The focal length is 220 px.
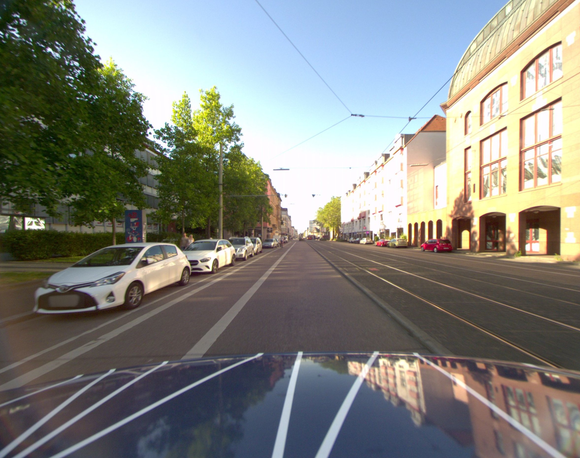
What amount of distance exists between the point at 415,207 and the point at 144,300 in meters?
37.1

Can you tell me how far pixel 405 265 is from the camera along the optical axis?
1631 centimetres

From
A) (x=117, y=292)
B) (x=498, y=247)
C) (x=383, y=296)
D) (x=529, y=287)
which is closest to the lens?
(x=117, y=292)

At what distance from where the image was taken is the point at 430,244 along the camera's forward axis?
91.8 ft

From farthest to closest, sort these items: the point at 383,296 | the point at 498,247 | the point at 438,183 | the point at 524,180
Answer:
the point at 438,183, the point at 498,247, the point at 524,180, the point at 383,296

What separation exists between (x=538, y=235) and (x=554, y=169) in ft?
19.9

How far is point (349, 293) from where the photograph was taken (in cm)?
790

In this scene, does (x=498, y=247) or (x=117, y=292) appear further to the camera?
(x=498, y=247)

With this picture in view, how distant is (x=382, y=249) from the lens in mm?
37714

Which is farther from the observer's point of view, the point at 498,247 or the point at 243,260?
the point at 498,247

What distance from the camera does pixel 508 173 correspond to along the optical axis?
56.4 ft

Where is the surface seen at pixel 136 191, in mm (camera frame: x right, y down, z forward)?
(-10228, -2497, 15765)

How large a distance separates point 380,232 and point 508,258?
2919 centimetres

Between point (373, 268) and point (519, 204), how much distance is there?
12.5 meters

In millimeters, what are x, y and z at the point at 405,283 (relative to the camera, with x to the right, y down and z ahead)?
(5051, 2388, 9421)

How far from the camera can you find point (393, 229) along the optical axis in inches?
1541

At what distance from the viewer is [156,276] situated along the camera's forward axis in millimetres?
6186

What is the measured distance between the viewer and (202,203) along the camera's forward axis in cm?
1888

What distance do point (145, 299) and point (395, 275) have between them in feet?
36.3

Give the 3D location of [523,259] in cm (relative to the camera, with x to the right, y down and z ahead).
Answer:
(1760, 231, 1591)

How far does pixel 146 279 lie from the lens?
5803 millimetres

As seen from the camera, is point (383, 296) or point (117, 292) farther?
point (383, 296)

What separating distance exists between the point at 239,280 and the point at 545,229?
23700 mm
